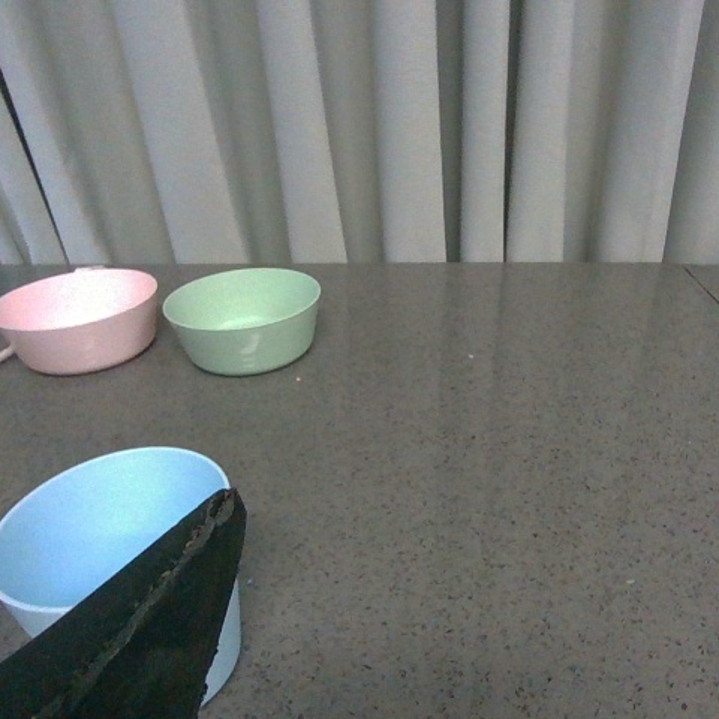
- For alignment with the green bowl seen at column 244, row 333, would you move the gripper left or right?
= left
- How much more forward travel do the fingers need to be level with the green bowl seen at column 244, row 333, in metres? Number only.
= 0.293
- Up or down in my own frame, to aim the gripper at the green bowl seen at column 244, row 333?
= down
